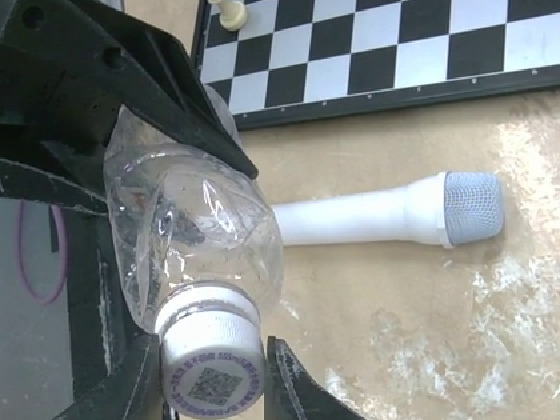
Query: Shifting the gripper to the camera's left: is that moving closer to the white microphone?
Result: no
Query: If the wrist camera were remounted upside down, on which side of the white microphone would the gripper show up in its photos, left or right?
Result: right
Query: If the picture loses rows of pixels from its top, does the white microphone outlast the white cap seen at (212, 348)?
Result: no
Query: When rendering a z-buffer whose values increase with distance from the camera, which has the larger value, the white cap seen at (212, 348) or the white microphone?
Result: the white microphone
